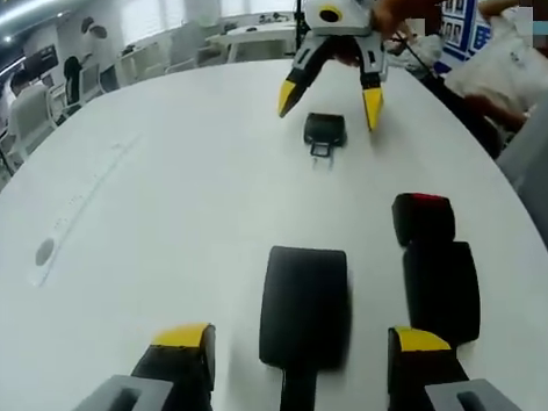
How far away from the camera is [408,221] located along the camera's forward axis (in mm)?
168

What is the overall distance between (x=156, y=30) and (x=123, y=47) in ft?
2.209

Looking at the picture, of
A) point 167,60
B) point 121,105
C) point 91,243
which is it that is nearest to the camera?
point 91,243

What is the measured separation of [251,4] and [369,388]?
182.51 inches

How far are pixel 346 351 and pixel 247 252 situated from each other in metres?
0.105

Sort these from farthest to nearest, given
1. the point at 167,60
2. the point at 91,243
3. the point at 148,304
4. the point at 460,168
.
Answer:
the point at 167,60
the point at 460,168
the point at 91,243
the point at 148,304

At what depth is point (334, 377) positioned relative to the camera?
0.120m

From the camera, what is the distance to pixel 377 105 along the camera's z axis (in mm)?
247

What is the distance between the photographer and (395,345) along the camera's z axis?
8.3cm

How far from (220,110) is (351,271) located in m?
0.339

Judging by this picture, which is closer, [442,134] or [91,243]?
[91,243]

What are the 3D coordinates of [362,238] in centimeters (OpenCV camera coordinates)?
(7.3, 2.7, 19.2)

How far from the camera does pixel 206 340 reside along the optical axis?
0.301 feet

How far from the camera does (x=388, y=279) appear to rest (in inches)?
6.43

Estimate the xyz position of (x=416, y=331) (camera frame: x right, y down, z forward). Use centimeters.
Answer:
(6.3, 5.7, 8.8)

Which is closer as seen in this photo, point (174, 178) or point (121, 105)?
point (174, 178)

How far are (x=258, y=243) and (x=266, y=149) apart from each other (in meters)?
0.137

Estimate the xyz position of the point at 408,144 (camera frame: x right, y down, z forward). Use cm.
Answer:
(17.8, -8.3, 28.8)

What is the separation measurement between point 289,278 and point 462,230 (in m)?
0.176

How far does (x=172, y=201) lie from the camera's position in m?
0.242

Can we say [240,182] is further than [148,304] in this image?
Yes

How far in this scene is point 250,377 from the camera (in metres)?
0.125

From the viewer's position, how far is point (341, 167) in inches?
10.19
